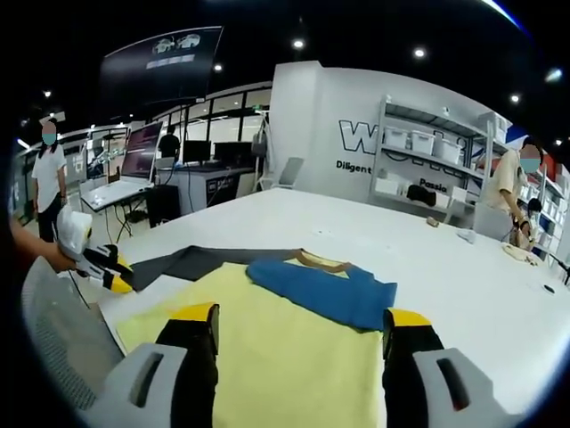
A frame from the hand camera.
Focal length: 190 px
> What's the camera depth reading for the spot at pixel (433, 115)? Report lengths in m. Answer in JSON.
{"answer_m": 1.50}
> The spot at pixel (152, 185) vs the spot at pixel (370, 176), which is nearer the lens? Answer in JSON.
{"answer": "spot at pixel (152, 185)"}
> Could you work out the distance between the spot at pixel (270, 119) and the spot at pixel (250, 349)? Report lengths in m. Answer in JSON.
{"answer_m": 2.90}
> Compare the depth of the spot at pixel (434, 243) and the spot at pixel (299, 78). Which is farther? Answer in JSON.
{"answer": "spot at pixel (299, 78)"}
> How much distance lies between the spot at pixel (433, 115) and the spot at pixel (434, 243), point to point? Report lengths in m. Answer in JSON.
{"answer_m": 1.94}
